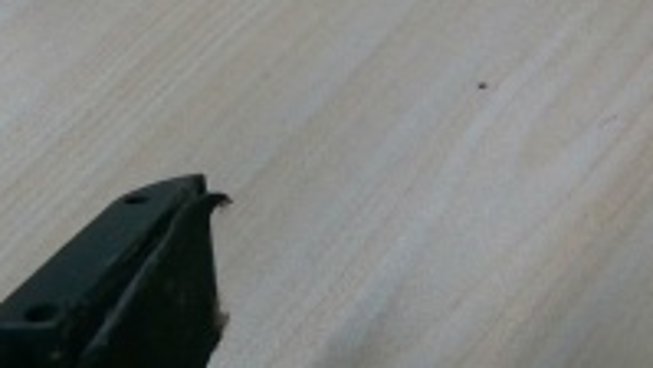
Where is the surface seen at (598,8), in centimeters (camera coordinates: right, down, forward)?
(6.1, -4.0, 15.2)

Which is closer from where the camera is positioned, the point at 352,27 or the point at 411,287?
the point at 411,287

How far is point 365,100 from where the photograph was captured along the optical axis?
0.15 meters

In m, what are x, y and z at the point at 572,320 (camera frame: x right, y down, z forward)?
(0.045, 0.025, 0.125)

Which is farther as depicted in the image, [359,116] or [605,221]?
[359,116]

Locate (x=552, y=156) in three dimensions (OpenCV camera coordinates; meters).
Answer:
(0.046, -0.006, 0.139)

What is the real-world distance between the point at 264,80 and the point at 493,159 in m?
0.06

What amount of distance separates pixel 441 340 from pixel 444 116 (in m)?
0.05

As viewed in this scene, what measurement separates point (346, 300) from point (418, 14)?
68 millimetres

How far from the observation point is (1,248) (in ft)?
0.51

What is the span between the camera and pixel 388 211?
5.57 inches

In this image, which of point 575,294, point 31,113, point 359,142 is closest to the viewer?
point 575,294

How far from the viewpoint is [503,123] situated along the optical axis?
14.5 cm

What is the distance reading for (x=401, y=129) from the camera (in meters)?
0.15

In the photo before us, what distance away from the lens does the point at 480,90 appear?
149 millimetres

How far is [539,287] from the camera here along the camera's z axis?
0.422 ft

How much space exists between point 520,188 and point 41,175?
0.334 ft

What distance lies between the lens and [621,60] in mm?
146

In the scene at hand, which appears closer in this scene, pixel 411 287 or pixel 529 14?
pixel 411 287

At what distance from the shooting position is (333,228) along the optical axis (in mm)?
143

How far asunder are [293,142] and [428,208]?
3.3 centimetres

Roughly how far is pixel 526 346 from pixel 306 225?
0.159 ft

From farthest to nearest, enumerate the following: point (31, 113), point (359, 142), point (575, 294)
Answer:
point (31, 113) → point (359, 142) → point (575, 294)
